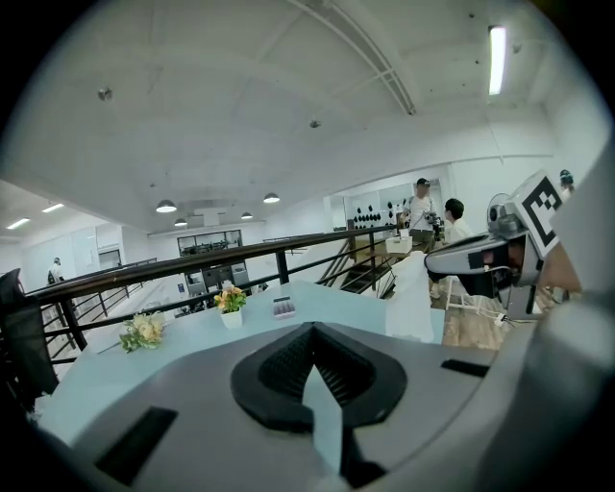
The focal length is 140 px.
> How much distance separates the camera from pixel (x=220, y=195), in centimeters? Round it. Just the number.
463
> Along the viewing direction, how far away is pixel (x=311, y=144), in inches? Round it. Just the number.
131
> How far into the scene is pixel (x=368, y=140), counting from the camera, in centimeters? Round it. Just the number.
277
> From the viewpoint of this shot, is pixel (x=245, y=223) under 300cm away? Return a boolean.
false
